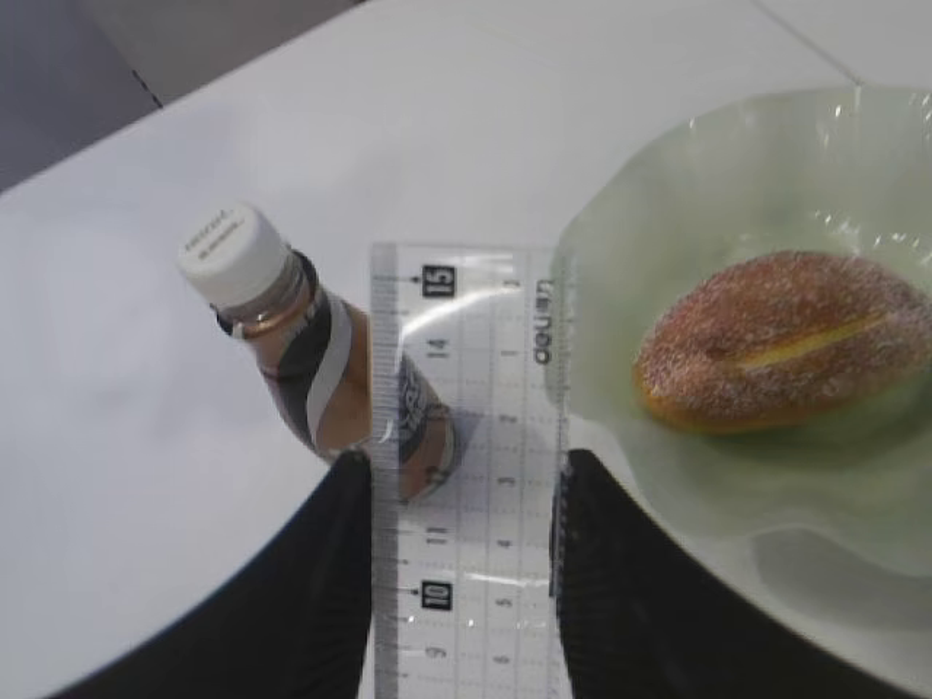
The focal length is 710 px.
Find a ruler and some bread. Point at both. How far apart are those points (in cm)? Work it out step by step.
Ruler: pixel (463, 567), depth ≈ 11.2 cm
Bread: pixel (784, 338), depth ≈ 26.3 cm
Difference in the image plane ≈ 12.0 cm
Depth difference = 26.3 - 11.2 = 15.1 cm
Total distance = √(difference in the image plane² + depth difference²) = √(12.0² + 15.1²) = 19.3 cm
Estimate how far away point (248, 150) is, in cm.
55.3
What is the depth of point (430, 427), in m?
0.108
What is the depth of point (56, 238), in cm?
56.7
